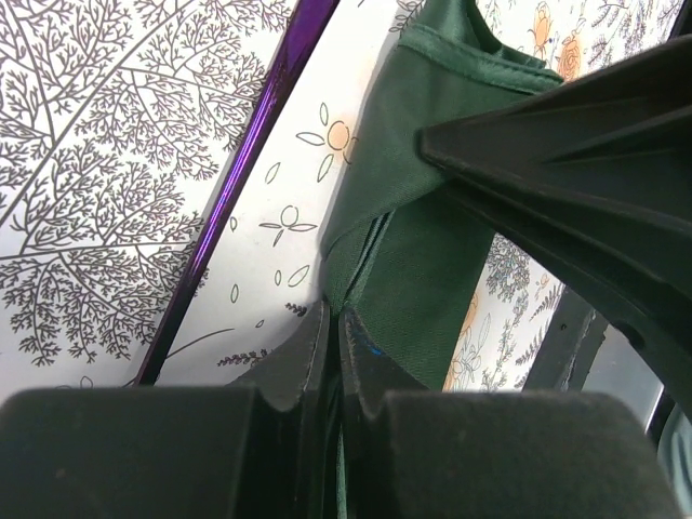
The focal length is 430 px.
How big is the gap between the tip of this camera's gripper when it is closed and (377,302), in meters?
0.019

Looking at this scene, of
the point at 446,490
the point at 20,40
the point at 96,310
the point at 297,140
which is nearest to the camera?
the point at 446,490

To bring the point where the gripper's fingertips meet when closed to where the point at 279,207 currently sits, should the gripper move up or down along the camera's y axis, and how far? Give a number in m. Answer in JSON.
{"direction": "up", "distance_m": 0.035}

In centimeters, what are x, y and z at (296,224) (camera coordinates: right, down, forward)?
(-1.3, -1.3, 13.7)

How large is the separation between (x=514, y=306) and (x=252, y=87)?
0.202m

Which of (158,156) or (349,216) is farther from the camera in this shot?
(349,216)

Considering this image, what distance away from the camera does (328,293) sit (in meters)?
0.143

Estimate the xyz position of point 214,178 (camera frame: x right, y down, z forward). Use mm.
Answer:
(-34, -23, 116)

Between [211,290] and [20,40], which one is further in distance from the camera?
[211,290]

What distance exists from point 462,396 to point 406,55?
133mm

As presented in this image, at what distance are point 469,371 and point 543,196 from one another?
149mm

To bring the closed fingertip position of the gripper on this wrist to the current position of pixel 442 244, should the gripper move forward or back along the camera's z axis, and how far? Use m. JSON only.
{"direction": "forward", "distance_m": 0.019}

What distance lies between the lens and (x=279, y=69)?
12.0cm

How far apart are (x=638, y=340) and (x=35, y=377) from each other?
0.507ft

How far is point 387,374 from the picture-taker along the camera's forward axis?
0.085m

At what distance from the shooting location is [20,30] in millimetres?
83

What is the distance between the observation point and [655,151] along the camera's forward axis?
0.351 feet

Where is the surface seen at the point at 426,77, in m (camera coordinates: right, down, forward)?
(0.030, -0.062, 0.140)

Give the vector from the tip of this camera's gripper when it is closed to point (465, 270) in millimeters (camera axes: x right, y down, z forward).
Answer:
(55, -15, 28)

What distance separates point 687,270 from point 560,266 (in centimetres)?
3.4

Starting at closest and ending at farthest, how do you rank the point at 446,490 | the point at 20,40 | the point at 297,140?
the point at 446,490 < the point at 20,40 < the point at 297,140

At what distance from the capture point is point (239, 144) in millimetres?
118

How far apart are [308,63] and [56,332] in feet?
0.327

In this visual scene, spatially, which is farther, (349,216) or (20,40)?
(349,216)

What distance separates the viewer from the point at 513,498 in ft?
0.094

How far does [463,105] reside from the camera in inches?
5.72

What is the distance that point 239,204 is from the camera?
0.403 feet
